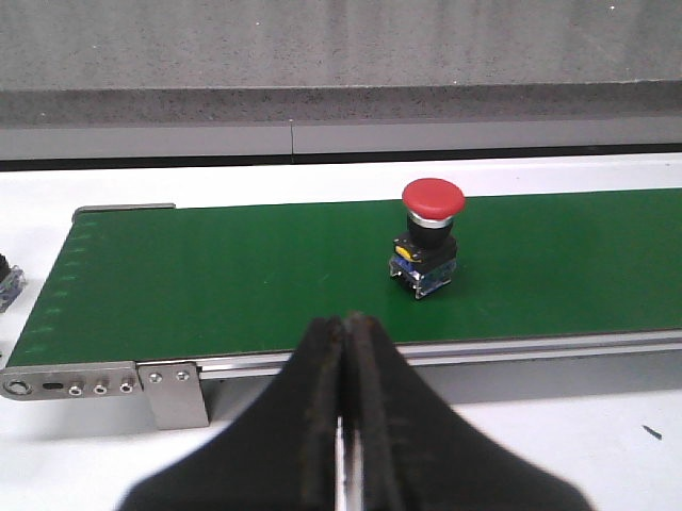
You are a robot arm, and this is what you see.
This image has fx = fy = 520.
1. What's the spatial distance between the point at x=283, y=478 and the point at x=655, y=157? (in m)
Straight line: 0.699 m.
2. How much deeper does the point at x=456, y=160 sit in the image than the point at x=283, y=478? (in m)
I'd say 0.558 m.
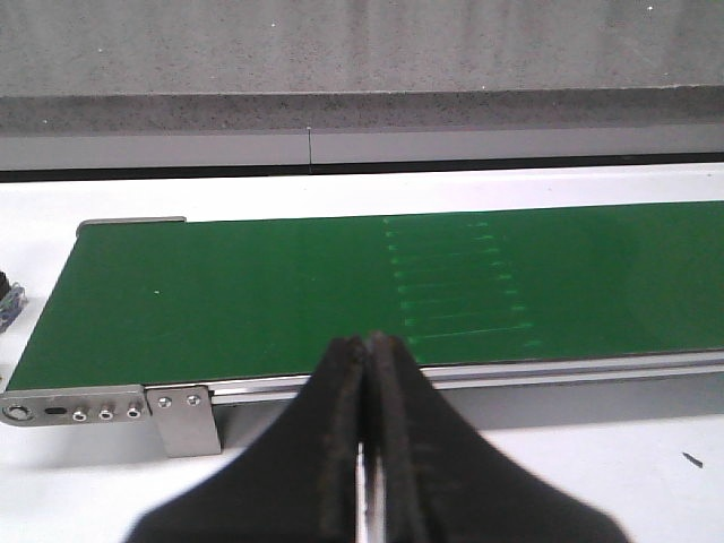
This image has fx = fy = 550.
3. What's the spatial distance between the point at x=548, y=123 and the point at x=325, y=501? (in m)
Straight line: 0.576 m.
